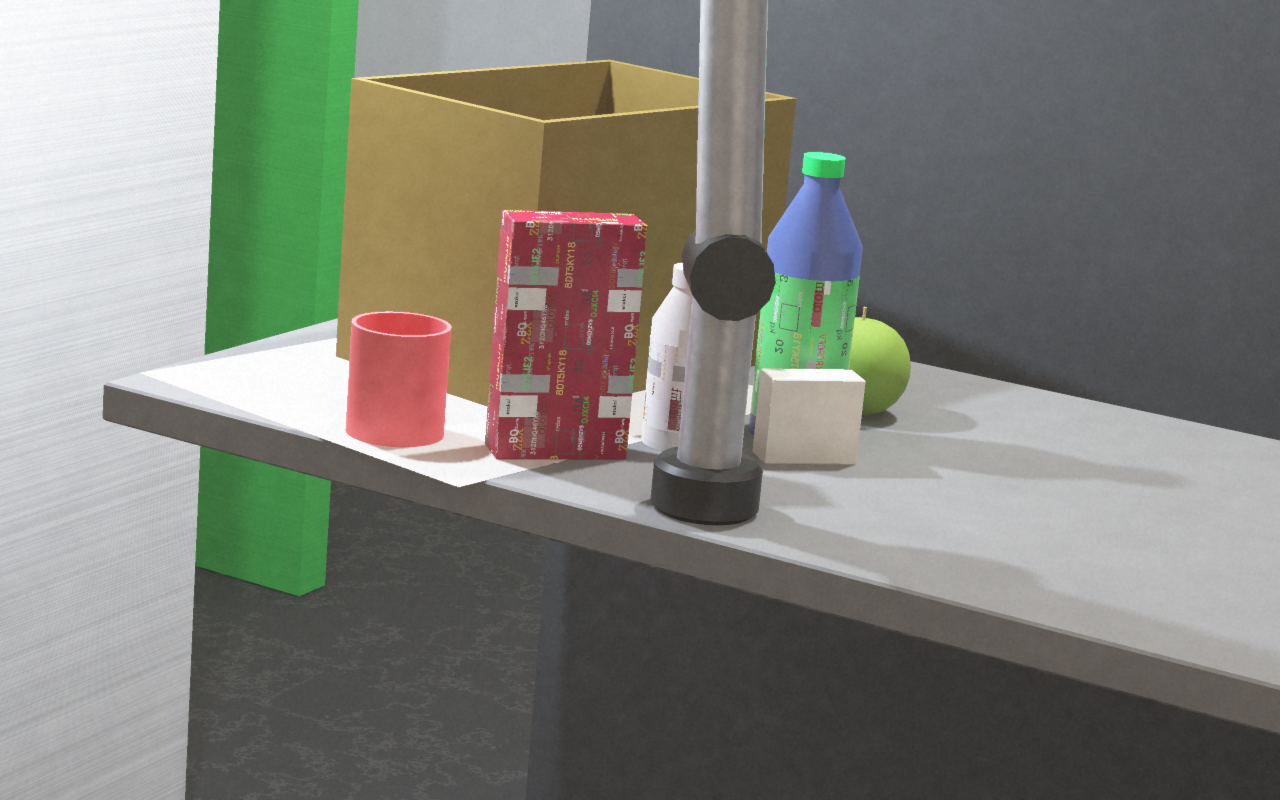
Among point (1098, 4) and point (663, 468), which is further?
point (1098, 4)

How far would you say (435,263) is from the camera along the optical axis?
1.91 metres

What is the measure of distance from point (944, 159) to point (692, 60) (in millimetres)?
265

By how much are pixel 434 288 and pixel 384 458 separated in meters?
0.21

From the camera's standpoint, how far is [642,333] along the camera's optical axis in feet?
6.43

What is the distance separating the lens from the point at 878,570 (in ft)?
5.28

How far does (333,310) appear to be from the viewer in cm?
336.6

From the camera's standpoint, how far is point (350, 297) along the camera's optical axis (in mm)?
1973

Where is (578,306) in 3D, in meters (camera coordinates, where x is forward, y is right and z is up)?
(1.751, -0.042, 0.064)

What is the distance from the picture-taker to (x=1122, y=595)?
5.262 feet

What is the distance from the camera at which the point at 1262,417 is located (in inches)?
84.87

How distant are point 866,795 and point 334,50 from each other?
131.8 cm

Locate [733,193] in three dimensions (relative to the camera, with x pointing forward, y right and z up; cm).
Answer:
(162.0, 6.0, 13.2)

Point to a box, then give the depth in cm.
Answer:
(808, 416), 181.2 cm

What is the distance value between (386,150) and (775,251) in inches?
12.29

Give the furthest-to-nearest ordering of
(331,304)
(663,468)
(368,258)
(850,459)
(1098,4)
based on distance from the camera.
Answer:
(331,304) → (1098,4) → (368,258) → (850,459) → (663,468)

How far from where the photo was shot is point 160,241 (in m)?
2.44

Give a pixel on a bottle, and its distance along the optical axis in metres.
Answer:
(811, 279), 1.831 metres

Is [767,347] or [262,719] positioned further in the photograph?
[262,719]
